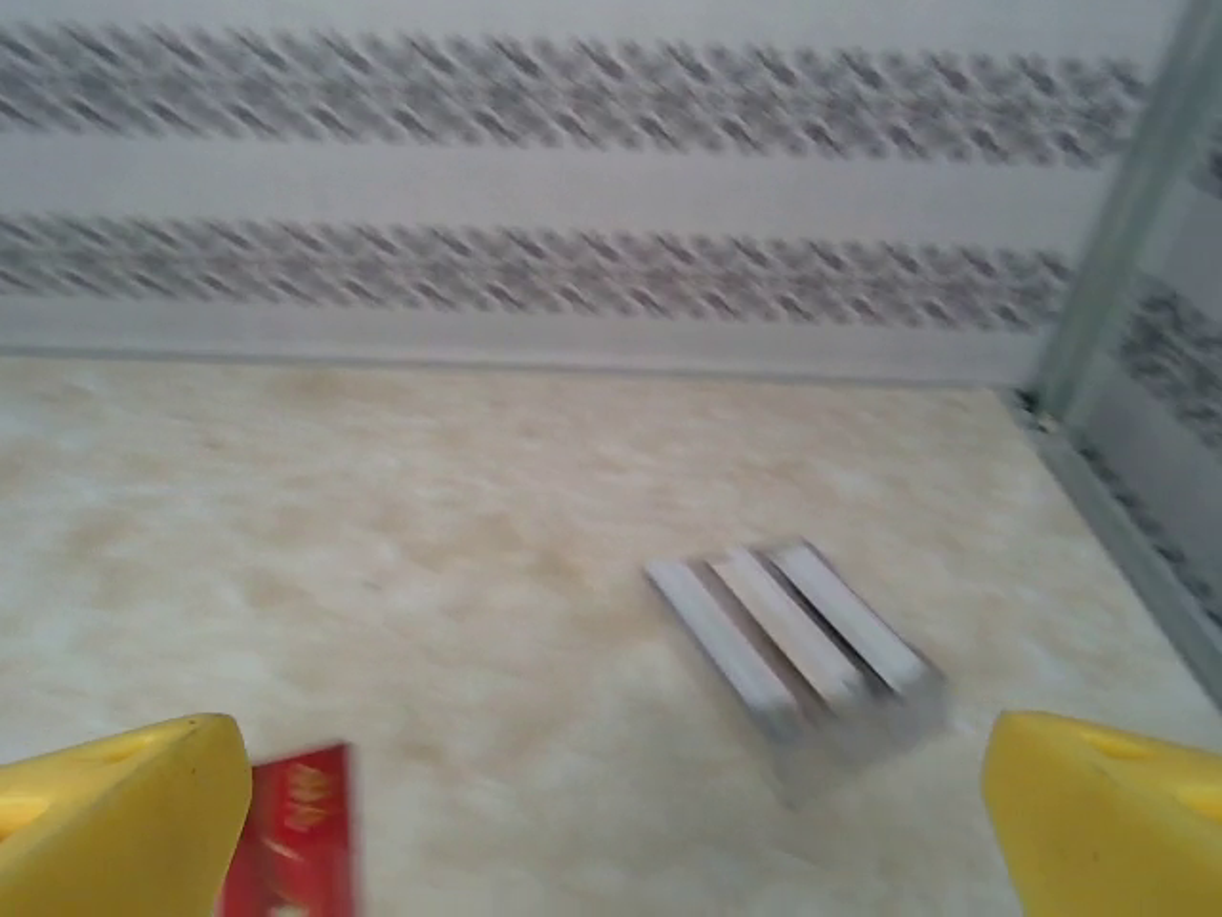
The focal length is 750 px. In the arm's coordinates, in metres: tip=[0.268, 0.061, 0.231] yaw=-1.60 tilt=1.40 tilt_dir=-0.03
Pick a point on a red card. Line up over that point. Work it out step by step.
Red card: at (296, 831)
Going straight down, the gripper lands: below the picture
Error right in the picture ≈ -0.127 m
Error up in the picture ≈ 0.108 m
Picture right, in the arm's axes = (cos(yaw), sin(yaw)) = (cos(-1.60), sin(-1.60)) = (-0.029, -1.000)
Picture up, in the arm's axes = (-sin(yaw), cos(yaw)) = (1.000, -0.029)
Move = error right × picture right + error up × picture up = -0.127 × (-0.029, -1.000) + 0.108 × (1.000, -0.029) = (0.112, 0.124) m
New position = tip + move = (0.268, 0.061) + (0.112, 0.124) = (0.380, 0.185) m
Distance to move = √(0.112² + 0.124²) = 0.167 m
Lined up before the move (within 0.02 m)? 0.167 ≥ 0.02, so no
